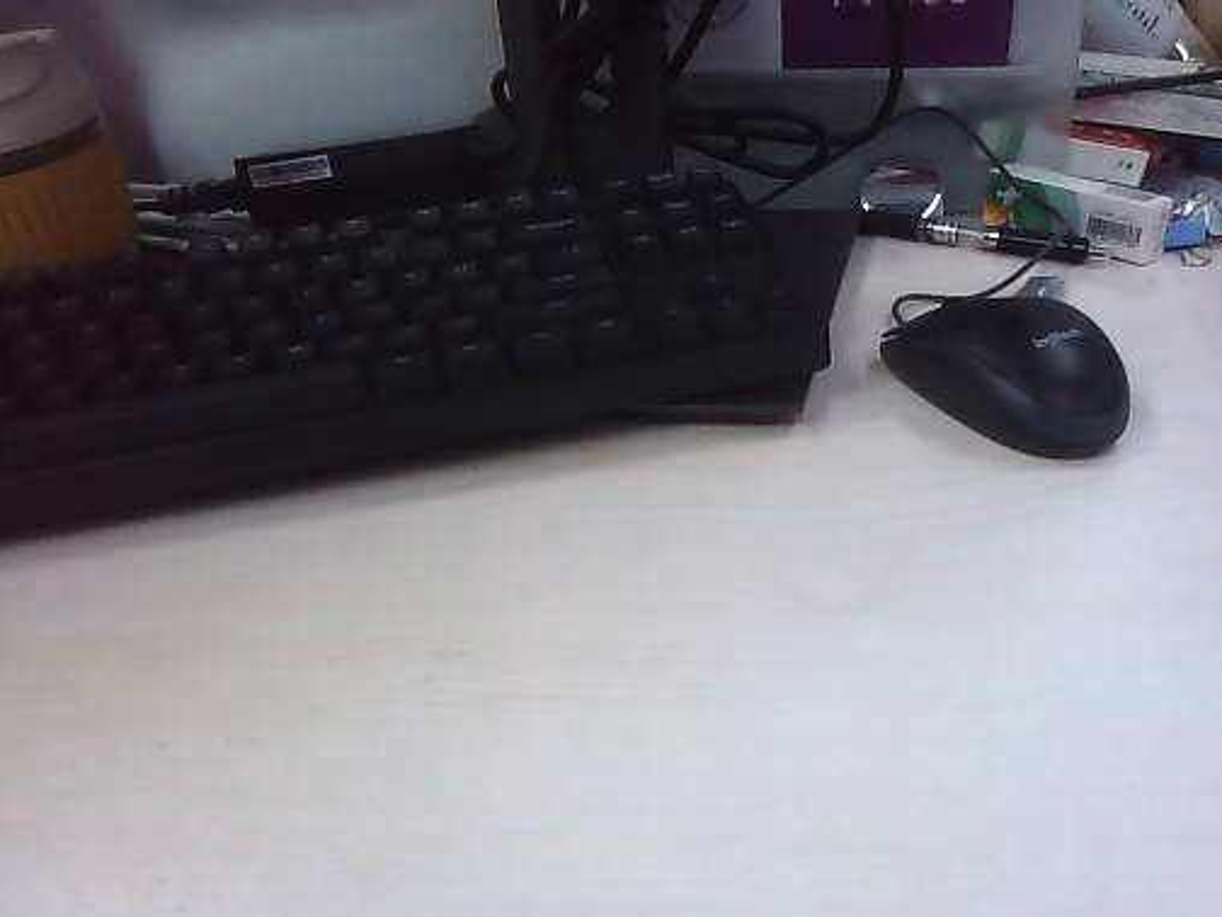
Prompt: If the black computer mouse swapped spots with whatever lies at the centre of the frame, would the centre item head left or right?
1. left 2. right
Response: 2

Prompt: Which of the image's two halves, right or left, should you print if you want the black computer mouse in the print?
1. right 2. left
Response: 1

